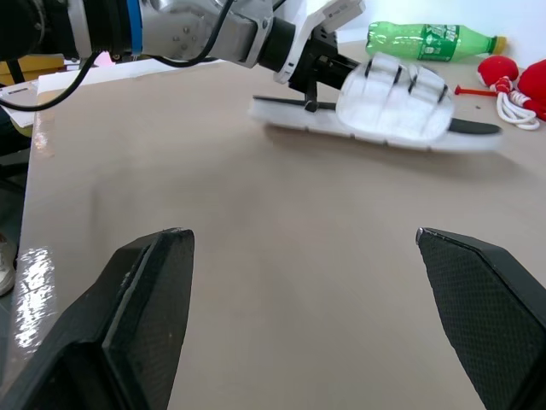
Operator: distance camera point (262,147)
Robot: 14.2 in
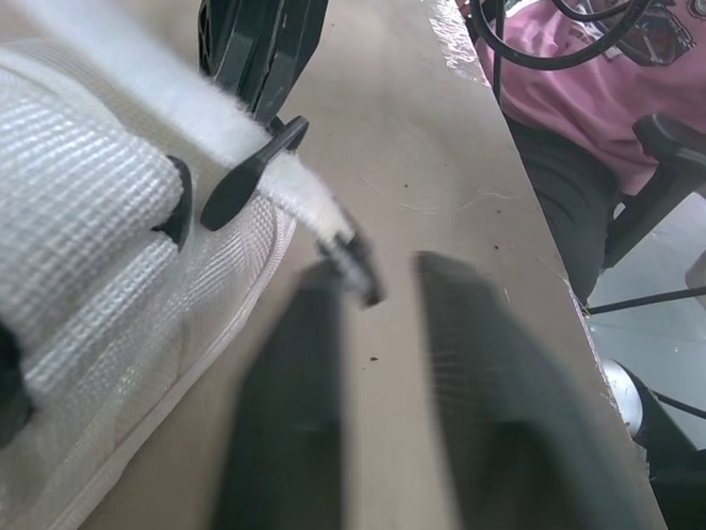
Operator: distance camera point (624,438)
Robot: 6.2 in
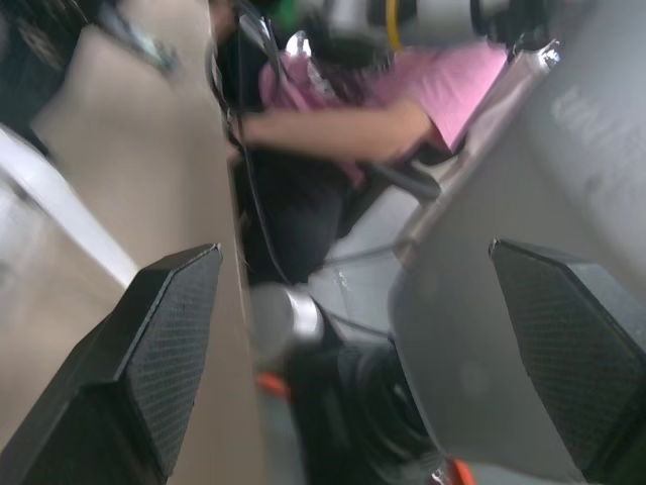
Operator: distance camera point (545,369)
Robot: 3.2 in
